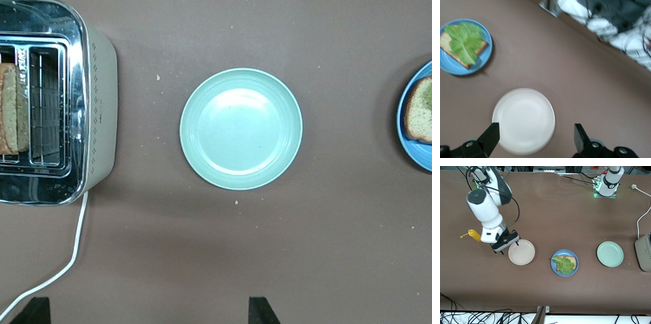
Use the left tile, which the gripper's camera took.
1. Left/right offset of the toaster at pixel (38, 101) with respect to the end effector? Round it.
left 0.16m
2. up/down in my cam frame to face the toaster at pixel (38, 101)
up
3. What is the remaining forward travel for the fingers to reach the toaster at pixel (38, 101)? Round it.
~0.27m
